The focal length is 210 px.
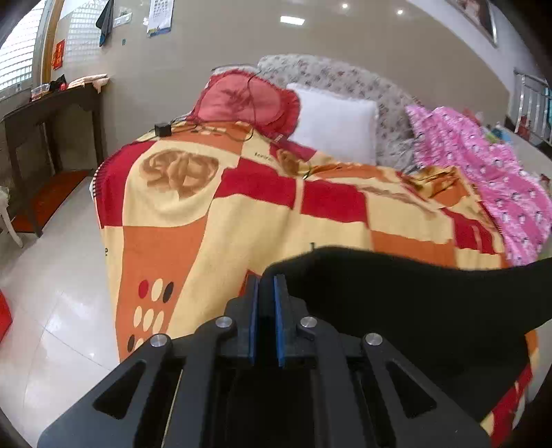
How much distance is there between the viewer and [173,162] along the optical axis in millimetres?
417

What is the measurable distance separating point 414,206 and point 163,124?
0.698 metres

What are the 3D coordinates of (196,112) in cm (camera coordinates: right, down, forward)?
(-27.4, -45.5, 73.7)

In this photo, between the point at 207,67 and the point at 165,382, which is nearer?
the point at 165,382

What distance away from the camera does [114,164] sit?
0.400 metres

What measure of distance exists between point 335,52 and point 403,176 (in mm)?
819

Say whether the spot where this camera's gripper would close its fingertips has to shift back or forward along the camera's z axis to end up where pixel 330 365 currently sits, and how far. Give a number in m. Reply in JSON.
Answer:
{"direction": "back", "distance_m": 0.078}

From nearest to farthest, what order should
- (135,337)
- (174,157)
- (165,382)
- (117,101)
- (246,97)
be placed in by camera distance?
(165,382), (135,337), (174,157), (246,97), (117,101)

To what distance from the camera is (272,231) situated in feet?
0.831

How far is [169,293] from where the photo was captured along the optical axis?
0.903 ft

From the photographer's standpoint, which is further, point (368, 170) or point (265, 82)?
point (265, 82)

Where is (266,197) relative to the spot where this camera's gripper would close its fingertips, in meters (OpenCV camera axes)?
(0.002, -0.072, 0.152)

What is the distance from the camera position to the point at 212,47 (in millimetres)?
865

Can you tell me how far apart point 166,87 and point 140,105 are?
0.786 ft

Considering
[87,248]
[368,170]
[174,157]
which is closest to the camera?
[174,157]

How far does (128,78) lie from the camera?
37.33 inches

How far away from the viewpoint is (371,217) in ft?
0.970

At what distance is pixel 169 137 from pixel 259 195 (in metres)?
0.437

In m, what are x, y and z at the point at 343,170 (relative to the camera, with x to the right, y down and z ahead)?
(0.238, -0.167, 0.602)

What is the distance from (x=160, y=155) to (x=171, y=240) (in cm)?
22.7

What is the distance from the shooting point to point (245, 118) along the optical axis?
699mm

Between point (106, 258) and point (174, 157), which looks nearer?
point (106, 258)

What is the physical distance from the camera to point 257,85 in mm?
687

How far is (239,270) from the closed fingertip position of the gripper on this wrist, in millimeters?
86

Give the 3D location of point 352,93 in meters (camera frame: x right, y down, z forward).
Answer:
(0.389, -0.589, 0.753)

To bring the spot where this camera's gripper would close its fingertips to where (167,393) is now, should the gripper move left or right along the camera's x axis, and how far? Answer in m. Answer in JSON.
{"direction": "left", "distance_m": 0.032}

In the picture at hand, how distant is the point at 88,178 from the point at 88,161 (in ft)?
0.532
